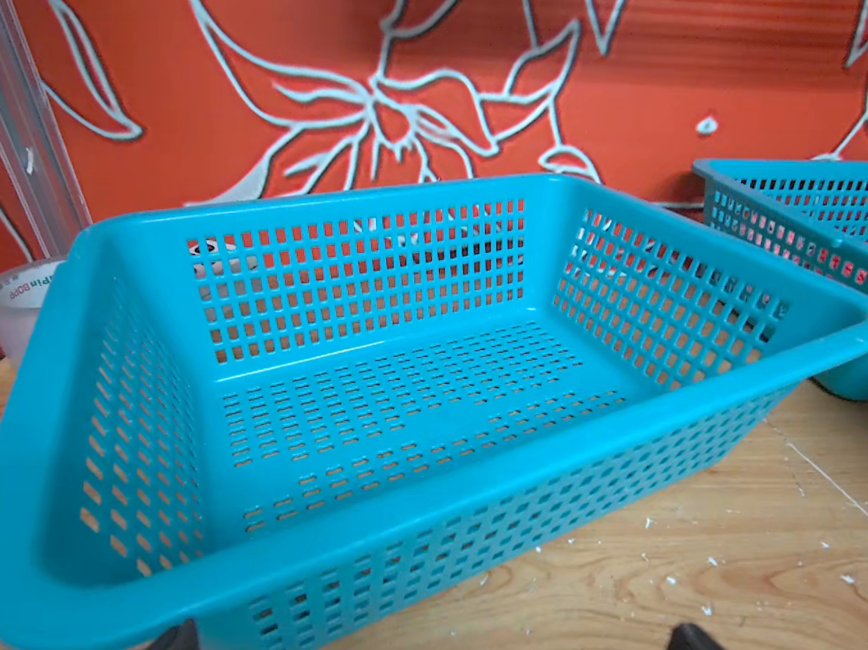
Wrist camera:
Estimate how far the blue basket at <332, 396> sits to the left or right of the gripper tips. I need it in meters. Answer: Close to 0.069 meters left.
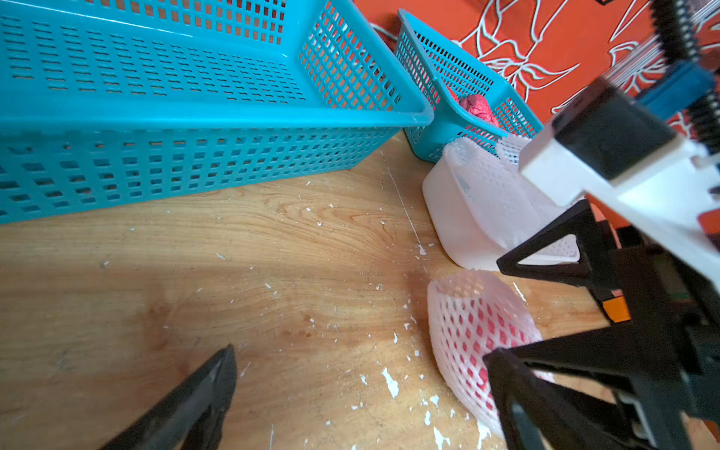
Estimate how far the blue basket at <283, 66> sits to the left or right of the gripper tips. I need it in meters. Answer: Close to 0.111 meters left.
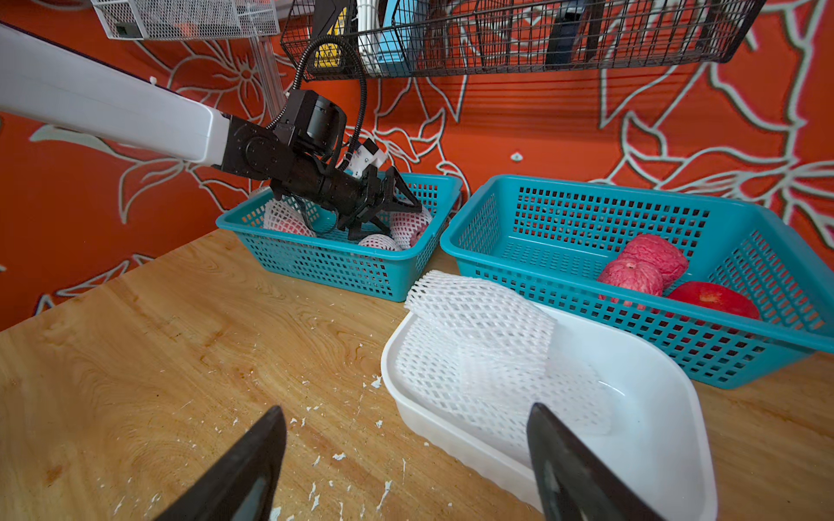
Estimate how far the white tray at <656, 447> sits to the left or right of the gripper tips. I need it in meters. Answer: Close to 0.207 meters right.
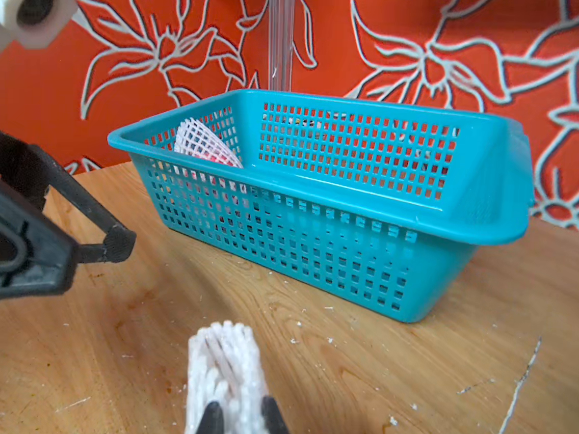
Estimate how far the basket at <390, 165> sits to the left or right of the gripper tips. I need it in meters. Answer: Close to 0.182 meters right.
